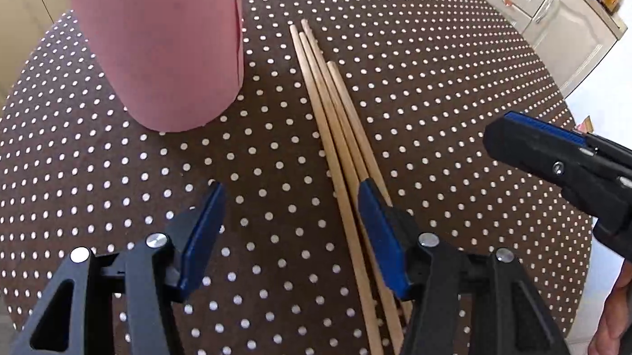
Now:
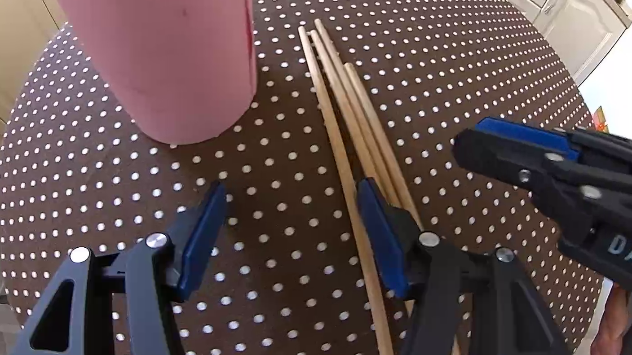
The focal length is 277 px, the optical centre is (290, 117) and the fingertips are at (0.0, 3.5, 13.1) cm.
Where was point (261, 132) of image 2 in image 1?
[246, 123]
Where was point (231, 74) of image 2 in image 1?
[220, 67]
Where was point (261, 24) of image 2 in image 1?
[250, 22]
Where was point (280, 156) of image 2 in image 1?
[264, 146]
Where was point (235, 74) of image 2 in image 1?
[224, 67]
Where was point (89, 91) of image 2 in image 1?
[84, 80]
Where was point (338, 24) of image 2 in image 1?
[324, 24]
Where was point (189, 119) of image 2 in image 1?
[183, 104]
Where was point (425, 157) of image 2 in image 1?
[402, 153]
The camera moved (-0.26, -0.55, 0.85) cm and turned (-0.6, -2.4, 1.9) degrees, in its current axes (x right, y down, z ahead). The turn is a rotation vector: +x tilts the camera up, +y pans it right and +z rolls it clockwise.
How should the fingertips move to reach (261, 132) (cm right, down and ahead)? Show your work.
In image 1: (246, 123)
Lens distortion: small
Without the rotation = (246, 123) rotated by (0.6, 2.4, -1.9) degrees = (258, 121)
Disparity in y = 121 - 132 = -11 px
Pixels from centre = 121 - 117 = 4 px
Depth = (focal length * move down - pixels from centre * move ahead) / disparity = (277 * (-0.55) - 4 * 0.85) / (-11) = (-152.35 - 3.4) / (-11) = -155.75 / (-11) = 14.2 cm
Right of the camera = (x - centre x) * depth / focal length = (261 - 290) * 14.2 / 277 = -1.5 cm
Down from the camera = (y - centre y) * depth / focal length = (132 - 117) * 14.2 / 277 = 0.8 cm
Offset = (right, down, depth) - fingertips = (-1.5, 0.8, 14.2) - (0.0, 3.5, 13.1) = (-1.5, -2.7, 1.1) cm
Between the fingers? no
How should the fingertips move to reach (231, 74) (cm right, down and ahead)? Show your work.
In image 1: (220, 67)
Lens distortion: small
Without the rotation = (220, 67) rotated by (0.6, 2.4, -1.9) degrees = (230, 67)
Disparity in y = 67 - 74 = -7 px, too small to triangulate
Estimated depth: about 11.9 cm
Right of the camera = (x - centre x) * depth / focal length = (231 - 290) * 11.9 / 277 = -2.5 cm
Down from the camera = (y - centre y) * depth / focal length = (74 - 117) * 11.9 / 277 = -1.8 cm
Offset = (right, down, depth) - fingertips = (-2.5, -1.8, 11.9) - (0.0, 3.5, 13.1) = (-2.5, -5.3, -1.2) cm
Between the fingers? no
